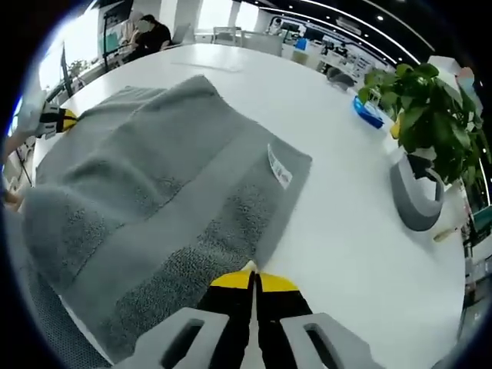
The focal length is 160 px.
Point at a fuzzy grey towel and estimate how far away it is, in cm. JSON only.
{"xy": [157, 196], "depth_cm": 13.4}
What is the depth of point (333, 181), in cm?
19.3
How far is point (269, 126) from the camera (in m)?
0.229
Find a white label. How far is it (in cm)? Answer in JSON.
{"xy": [282, 174], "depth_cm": 17.4}
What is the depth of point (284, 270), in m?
0.125
